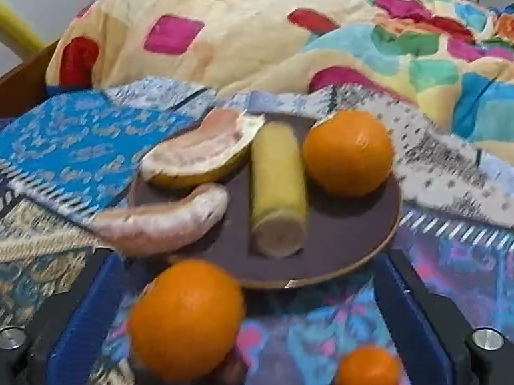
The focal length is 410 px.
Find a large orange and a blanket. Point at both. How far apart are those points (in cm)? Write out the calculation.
Large orange: at (349, 152), depth ≈ 27.3 cm
Blanket: at (204, 2), depth ≈ 70.0 cm
Offset across the image ≈ 30.6 cm
Depth offset = 70.0 - 27.3 = 42.7 cm
Total distance = sqrt(offset across the image^2 + depth offset^2) = sqrt(30.6^2 + 42.7^2) = 52.5 cm
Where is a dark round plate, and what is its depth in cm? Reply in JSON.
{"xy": [349, 234], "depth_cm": 26.5}
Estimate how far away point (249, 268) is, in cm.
24.2
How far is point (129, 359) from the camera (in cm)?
20.0
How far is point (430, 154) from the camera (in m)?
0.38
